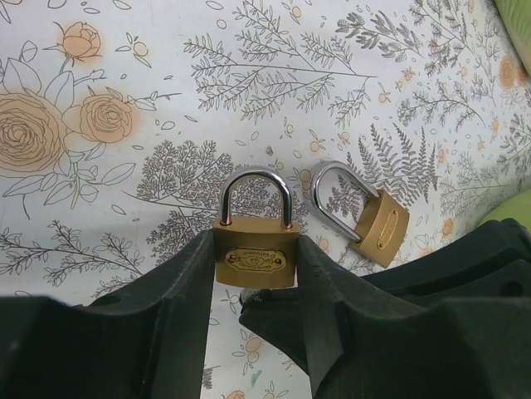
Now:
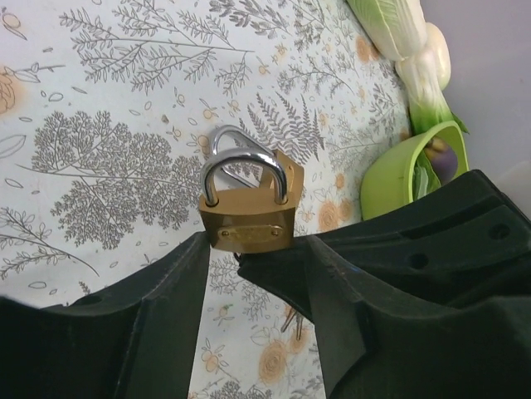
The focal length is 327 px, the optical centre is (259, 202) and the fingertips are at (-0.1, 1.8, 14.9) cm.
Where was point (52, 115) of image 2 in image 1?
[162, 144]
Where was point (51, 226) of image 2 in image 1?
[145, 254]
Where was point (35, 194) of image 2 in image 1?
[135, 222]
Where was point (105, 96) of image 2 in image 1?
[214, 125]
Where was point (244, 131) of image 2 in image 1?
[350, 167]
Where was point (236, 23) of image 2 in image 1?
[362, 45]
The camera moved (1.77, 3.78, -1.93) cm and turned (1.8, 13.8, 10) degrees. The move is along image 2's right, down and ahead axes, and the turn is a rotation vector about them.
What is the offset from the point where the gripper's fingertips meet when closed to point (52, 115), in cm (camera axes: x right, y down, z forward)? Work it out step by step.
Same point in image 1: (162, 144)
Lens distortion: small
Without the rotation = (162, 144) rotated by (-1.8, -13.8, -10) degrees = (60, 176)
Disparity in y = 176 - 115 = 61 px
Pixels from centre = 176 - 202 = -26 px
Depth = (focal length * move down - pixels from centre * move ahead) / disparity = (327 * 3.78 - (-26) * (-1.93)) / 61 = (1236.06 - 50.18) / 61 = 1185.88 / 61 = 19.4 cm
Right of the camera: about -12.4 cm
Down from the camera: about -5.2 cm
Offset = (right, down, depth) - fingertips = (-12.4, -5.2, 19.4) - (-0.1, 1.8, 14.9) = (-12.3, -7.0, 4.5) cm
Is that point where the fingertips would close? no
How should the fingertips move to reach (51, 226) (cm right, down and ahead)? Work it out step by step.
Same point in image 1: (145, 254)
Lens distortion: small
Without the rotation = (145, 254) rotated by (-1.8, -13.8, -10) degrees = (60, 301)
Disparity in y = 301 - 226 = 75 px
Pixels from centre = 301 - 202 = 99 px
Depth = (focal length * move down - pixels from centre * move ahead) / disparity = (327 * 3.78 - 99 * (-1.93)) / 75 = (1236.06 - (-191.07)) / 75 = 1427.13 / 75 = 19.0 cm
Right of the camera = (x - centre x) * depth / focal length = (51 - 259) * 19.0 / 327 = -12.1 cm
Down from the camera = (y - centre y) * depth / focal length = (226 - 202) * 19.0 / 327 = 1.4 cm
Offset = (right, down, depth) - fingertips = (-12.1, 1.4, 19.0) - (-0.1, 1.8, 14.9) = (-12.0, -0.4, 4.1) cm
Is that point where the fingertips would close? no
